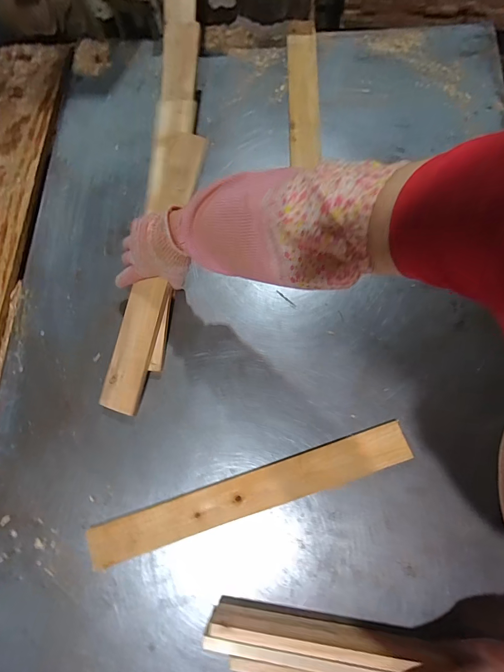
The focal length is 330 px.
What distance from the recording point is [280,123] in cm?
74.3

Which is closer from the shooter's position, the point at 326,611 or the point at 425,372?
the point at 326,611

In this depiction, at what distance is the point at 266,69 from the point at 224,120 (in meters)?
0.159

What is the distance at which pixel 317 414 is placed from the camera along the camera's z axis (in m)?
0.523

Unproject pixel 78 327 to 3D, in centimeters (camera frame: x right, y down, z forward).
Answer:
(-31.2, -0.4, 59.6)

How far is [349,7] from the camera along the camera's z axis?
1.499 metres

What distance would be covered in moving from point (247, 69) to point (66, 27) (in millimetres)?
718

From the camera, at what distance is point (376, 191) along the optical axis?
0.276 m

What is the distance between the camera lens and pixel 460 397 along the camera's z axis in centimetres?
50.4

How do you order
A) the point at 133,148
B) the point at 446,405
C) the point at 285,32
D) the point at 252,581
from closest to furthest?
the point at 252,581, the point at 446,405, the point at 133,148, the point at 285,32

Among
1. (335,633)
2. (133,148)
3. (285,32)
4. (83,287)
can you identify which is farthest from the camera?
(285,32)

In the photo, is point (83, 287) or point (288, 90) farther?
point (288, 90)

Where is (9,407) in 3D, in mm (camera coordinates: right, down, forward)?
(-406, 129, 535)

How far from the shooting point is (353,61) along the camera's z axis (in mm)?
771

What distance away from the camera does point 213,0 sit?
0.798m

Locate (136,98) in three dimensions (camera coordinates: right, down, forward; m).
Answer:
(-0.242, -0.479, 0.763)

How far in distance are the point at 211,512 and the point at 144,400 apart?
21.0cm

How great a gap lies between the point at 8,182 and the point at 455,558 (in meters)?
1.024

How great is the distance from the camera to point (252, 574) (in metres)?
0.436

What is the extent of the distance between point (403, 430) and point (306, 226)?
0.359 metres

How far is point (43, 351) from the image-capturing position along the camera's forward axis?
0.573 m

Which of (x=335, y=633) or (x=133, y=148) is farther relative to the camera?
(x=133, y=148)

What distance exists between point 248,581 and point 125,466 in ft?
0.836
